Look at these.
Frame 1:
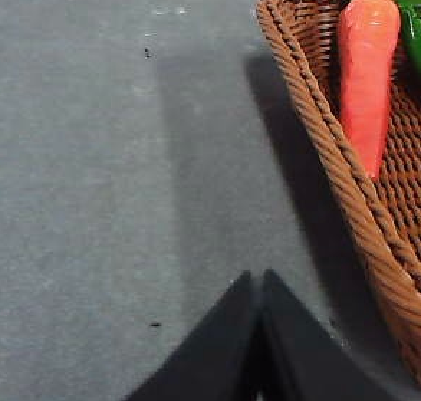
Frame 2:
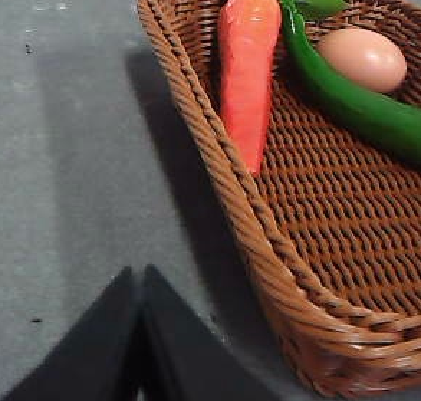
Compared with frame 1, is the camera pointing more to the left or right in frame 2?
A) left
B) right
B
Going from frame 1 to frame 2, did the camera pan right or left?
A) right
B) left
A
